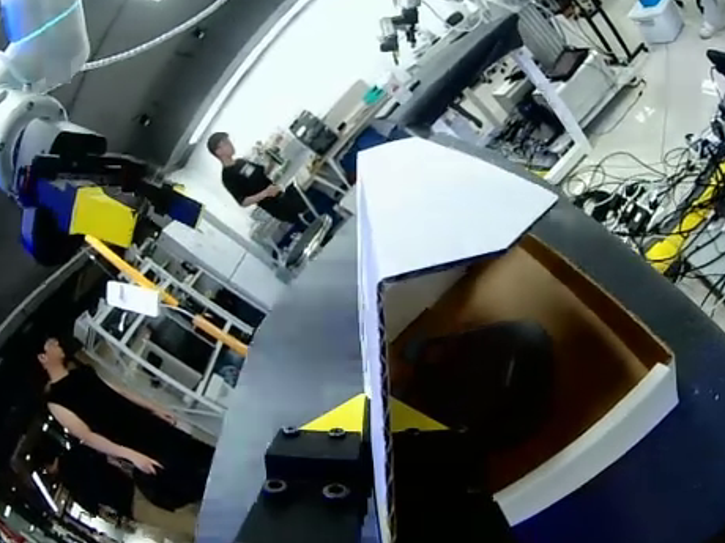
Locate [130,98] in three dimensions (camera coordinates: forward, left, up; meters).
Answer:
(3.198, 3.130, 2.317)

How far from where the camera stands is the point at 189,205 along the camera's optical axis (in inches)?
8.82

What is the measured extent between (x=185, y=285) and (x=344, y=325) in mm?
3626

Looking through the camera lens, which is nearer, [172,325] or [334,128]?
[172,325]

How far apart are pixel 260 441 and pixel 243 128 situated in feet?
16.416

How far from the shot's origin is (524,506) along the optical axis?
3.79 inches

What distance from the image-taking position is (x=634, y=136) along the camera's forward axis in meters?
1.039

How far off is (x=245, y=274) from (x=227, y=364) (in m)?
1.423

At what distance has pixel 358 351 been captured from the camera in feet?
1.082

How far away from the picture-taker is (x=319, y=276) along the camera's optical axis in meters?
0.634

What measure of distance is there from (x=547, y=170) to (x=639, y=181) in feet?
1.878

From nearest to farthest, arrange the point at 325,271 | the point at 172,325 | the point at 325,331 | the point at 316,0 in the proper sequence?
the point at 325,331 < the point at 325,271 < the point at 172,325 < the point at 316,0

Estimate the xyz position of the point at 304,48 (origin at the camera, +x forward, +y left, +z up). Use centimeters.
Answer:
(388.7, 84.1, 315.4)

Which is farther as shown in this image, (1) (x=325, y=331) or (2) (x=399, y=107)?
(2) (x=399, y=107)

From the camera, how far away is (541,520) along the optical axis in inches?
3.86

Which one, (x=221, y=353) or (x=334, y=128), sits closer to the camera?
(x=221, y=353)

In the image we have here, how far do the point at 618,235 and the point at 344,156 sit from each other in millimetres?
3934

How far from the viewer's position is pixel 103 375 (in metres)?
2.508

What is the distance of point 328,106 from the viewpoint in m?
4.336

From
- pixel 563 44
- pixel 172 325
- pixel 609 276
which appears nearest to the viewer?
pixel 609 276

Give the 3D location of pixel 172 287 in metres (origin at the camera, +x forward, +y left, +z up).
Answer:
(3.496, 2.254, -0.178)

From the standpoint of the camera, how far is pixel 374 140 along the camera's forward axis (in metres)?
4.314

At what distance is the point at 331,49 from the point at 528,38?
136.92 inches
